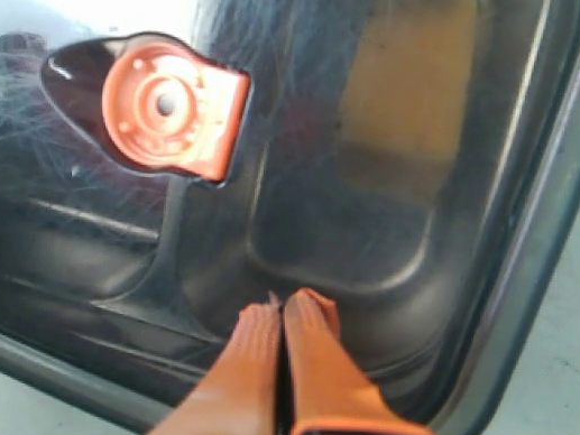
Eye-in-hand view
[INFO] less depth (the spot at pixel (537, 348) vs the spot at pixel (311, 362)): The spot at pixel (311, 362)
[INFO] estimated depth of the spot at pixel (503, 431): 0.193 m
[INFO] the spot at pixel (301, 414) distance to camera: 0.076 m
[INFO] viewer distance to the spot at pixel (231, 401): 0.078 m
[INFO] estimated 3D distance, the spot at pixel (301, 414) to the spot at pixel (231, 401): 0.010 m
